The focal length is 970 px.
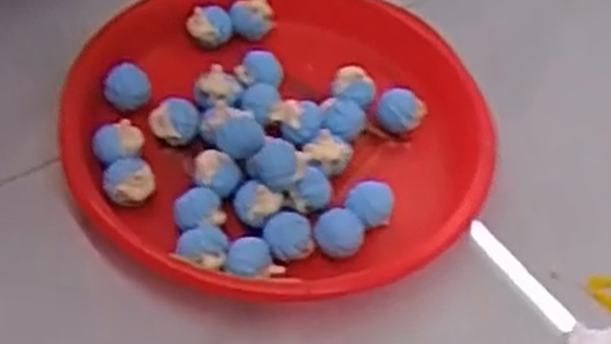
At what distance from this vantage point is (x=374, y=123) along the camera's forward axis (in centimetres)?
60.6

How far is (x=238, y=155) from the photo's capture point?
1.850ft

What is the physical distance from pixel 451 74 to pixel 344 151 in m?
0.106

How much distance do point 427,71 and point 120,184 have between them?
0.708ft

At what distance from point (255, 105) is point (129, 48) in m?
0.098

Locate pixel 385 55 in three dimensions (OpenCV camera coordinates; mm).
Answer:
(52, -76, 637)

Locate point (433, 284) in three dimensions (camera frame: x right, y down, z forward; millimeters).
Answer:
(69, 61, 522)

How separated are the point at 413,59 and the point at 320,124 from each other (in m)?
0.090

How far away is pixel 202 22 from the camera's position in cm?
62.2

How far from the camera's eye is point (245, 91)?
59.8cm

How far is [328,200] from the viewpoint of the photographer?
558 millimetres

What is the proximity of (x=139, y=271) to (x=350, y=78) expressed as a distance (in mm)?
184

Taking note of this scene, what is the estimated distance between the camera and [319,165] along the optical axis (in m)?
0.564

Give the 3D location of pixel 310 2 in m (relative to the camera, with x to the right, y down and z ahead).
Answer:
(0.004, -0.113, 0.652)

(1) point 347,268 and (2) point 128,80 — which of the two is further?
(2) point 128,80

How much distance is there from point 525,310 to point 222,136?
7.84 inches

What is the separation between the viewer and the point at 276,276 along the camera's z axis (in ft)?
1.697

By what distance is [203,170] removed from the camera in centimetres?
56.3

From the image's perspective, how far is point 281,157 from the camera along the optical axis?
549 millimetres
